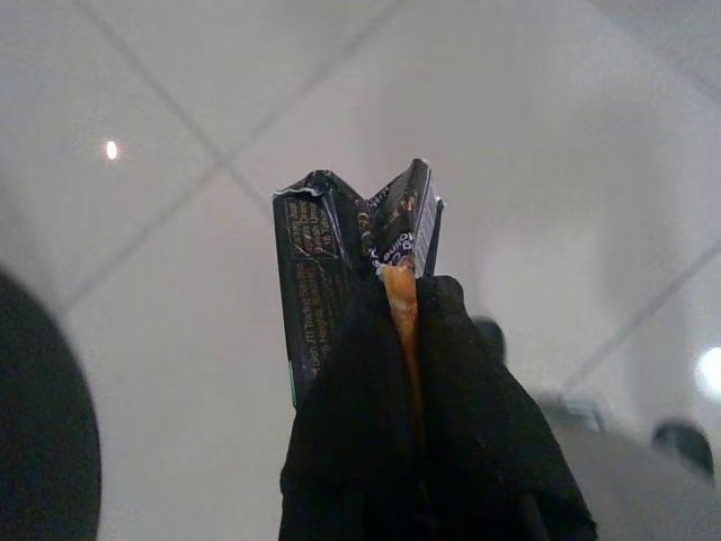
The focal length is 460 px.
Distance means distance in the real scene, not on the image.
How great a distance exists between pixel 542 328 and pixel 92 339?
63.0cm

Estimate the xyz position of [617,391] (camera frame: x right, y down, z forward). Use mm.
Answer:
(318, 153, 561)

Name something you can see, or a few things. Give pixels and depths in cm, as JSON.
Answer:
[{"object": "dark crumpled wrapper", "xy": [337, 271], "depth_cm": 12.7}]

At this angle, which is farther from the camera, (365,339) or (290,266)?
(290,266)

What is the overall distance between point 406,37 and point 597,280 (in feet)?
1.386

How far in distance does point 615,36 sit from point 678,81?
0.102 meters

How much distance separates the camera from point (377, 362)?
0.234ft

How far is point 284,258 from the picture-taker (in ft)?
0.434

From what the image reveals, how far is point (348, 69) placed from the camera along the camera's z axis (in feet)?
2.123

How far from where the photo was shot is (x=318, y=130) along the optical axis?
2.110 feet

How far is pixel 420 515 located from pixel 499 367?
0.025 m

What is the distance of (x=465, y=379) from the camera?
0.068 meters

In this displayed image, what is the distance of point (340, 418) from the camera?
65mm

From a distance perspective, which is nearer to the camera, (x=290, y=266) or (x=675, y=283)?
(x=290, y=266)

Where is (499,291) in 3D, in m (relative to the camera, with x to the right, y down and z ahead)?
(0.177, 0.030, 0.588)

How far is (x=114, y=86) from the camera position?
0.692 meters

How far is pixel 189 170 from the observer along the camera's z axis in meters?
0.661

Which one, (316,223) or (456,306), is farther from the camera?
(316,223)
